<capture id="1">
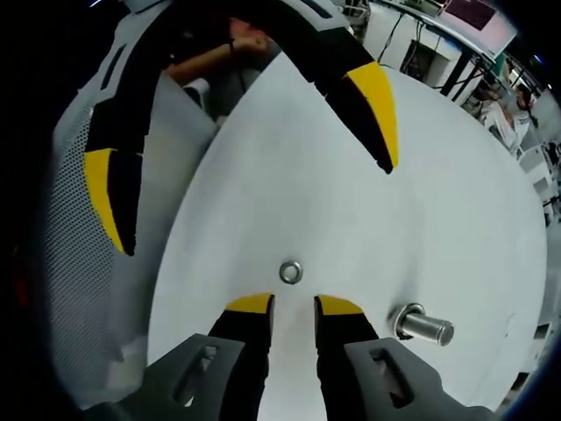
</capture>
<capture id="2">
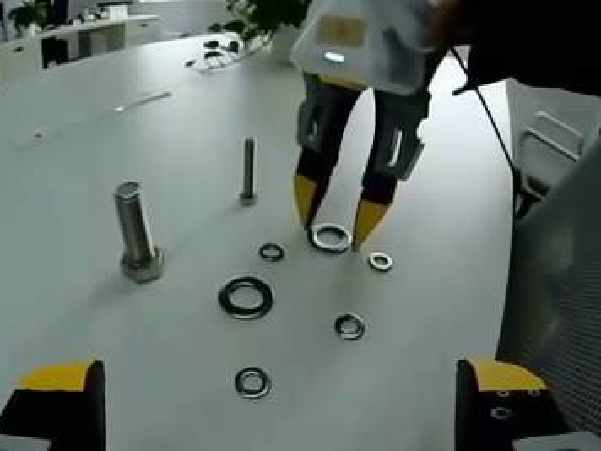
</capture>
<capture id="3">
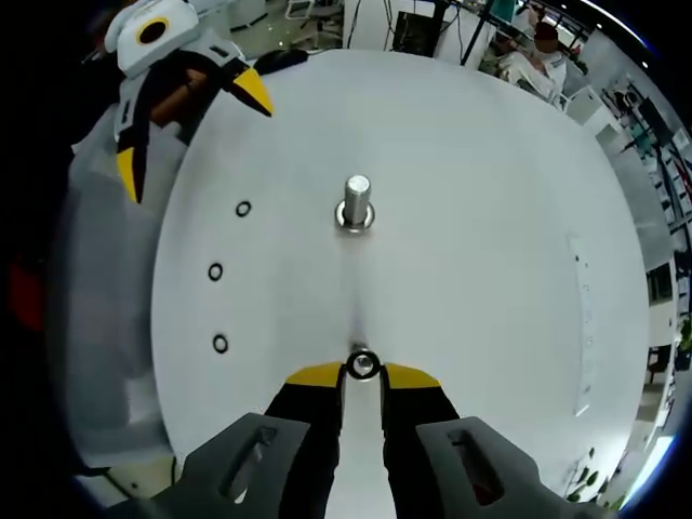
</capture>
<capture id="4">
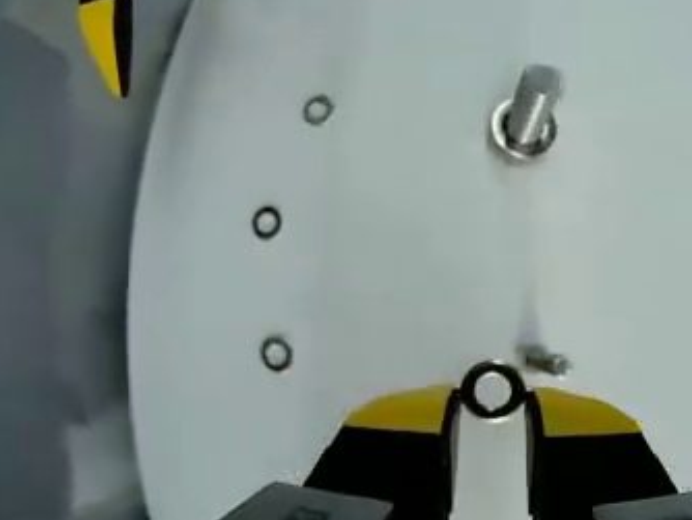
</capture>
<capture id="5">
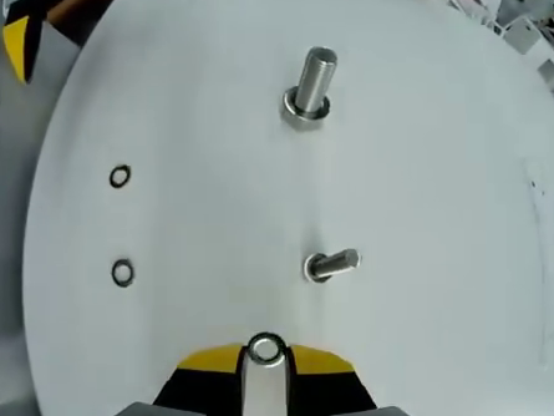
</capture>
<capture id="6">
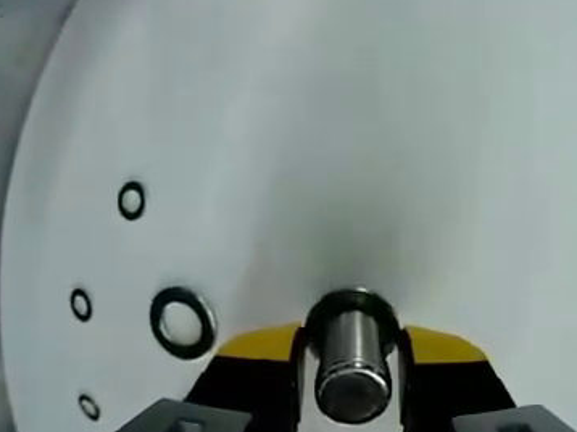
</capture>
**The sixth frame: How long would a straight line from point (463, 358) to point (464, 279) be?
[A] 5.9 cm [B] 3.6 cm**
A

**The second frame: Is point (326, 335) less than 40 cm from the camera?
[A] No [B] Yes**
B

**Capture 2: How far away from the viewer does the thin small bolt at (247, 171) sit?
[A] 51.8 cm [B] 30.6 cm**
B

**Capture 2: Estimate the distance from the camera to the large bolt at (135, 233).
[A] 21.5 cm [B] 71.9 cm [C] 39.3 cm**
A

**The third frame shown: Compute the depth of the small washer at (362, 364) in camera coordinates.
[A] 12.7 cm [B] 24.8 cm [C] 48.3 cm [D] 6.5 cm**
A

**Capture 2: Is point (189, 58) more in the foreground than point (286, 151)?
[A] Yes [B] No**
B

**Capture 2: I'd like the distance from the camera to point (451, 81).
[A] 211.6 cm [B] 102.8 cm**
B

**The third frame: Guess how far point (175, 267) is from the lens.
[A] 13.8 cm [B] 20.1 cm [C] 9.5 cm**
B

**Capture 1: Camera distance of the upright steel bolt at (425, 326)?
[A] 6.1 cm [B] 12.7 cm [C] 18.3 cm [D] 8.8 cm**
D

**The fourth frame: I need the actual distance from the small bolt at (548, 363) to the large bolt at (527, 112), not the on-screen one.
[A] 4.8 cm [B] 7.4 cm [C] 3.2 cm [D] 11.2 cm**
D

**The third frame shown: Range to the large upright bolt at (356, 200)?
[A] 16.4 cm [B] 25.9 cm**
A

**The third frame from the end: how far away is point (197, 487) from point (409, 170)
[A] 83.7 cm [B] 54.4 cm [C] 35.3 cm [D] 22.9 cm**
D

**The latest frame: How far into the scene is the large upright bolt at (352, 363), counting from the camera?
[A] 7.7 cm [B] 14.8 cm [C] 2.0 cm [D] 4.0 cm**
A

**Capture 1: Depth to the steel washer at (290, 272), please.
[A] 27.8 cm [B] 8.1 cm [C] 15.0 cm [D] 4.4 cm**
C

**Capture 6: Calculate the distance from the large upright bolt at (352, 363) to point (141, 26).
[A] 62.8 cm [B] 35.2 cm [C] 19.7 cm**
C

